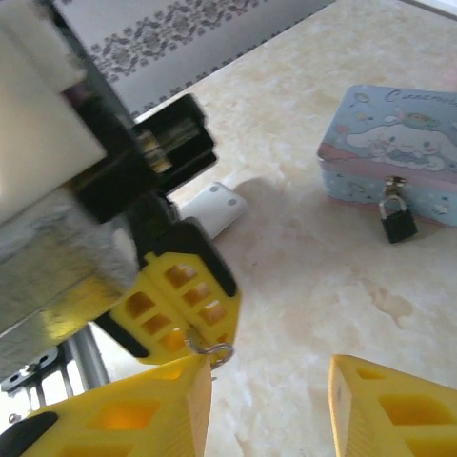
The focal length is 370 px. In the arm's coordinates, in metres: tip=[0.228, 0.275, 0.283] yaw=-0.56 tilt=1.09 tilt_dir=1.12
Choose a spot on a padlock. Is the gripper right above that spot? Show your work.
Padlock: pixel (399, 221)
Where the gripper would land: (346, 456)
Error right in the picture ≈ 0.083 m
Error up in the picture ≈ 0.210 m
Picture right, in the arm's axes = (cos(yaw), sin(yaw)) = (cos(-0.56), sin(-0.56)) = (0.847, -0.531)
Picture up, in the arm's axes = (-sin(yaw), cos(yaw)) = (0.531, 0.847)
Move = error right · picture right + error up · picture up = 0.083 · (0.847, -0.531) + 0.210 · (0.531, 0.847) = (0.182, 0.134) m
Target = tip + move = (0.228, 0.275) + (0.182, 0.134) = (0.410, 0.409) m
Length of the move = √(0.182² + 0.134²) = 0.226 m
Lined up (within 0.02 m)? 0.226 ≥ 0.02, so no
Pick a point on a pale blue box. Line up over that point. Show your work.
Pale blue box: pixel (415, 148)
Where the gripper would land: (346, 456)
Error right in the picture ≈ 0.108 m
Error up in the picture ≈ 0.263 m
Picture right, in the arm's axes = (cos(yaw), sin(yaw)) = (cos(-0.56), sin(-0.56)) = (0.847, -0.531)
Picture up, in the arm's axes = (-sin(yaw), cos(yaw)) = (0.531, 0.847)
Move = error right · picture right + error up · picture up = 0.108 · (0.847, -0.531) + 0.263 · (0.531, 0.847) = (0.231, 0.165) m
Target = tip + move = (0.228, 0.275) + (0.231, 0.165) = (0.459, 0.440) m
Length of the move = √(0.231² + 0.165²) = 0.284 m
Already lined up (within 0.02 m)? 0.284 ≥ 0.02, so no
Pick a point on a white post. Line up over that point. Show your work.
White post: pixel (212, 208)
Where the gripper would land: (346, 456)
Error right in the picture ≈ -0.126 m
Error up in the picture ≈ 0.262 m
Picture right, in the arm's axes = (cos(yaw), sin(yaw)) = (cos(-0.56), sin(-0.56)) = (0.847, -0.531)
Picture up, in the arm's axes = (-sin(yaw), cos(yaw)) = (0.531, 0.847)
Move = error right · picture right + error up · picture up = -0.126 · (0.847, -0.531) + 0.262 · (0.531, 0.847) = (0.032, 0.289) m
Target = tip + move = (0.228, 0.275) + (0.032, 0.289) = (0.260, 0.564) m
Length of the move = √(0.032² + 0.289²) = 0.291 m
Already lined up (within 0.02 m)? 0.291 ≥ 0.02, so no
